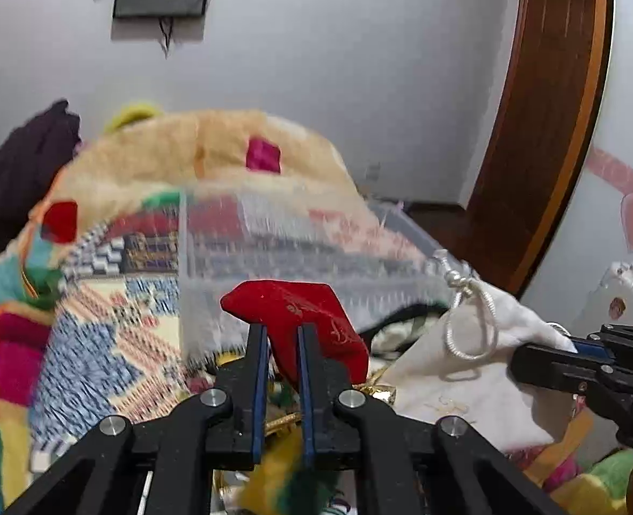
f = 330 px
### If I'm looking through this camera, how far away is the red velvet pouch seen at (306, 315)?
12.2 centimeters

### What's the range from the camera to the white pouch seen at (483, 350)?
14.0 centimeters

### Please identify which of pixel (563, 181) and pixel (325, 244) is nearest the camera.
pixel (325, 244)

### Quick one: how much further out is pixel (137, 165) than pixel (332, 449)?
54.8 centimeters

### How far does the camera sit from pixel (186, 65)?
119.3 centimeters

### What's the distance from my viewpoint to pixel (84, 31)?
89.3 centimeters

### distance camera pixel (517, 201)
182.8 centimeters

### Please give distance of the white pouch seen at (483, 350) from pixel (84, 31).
164.0 centimeters

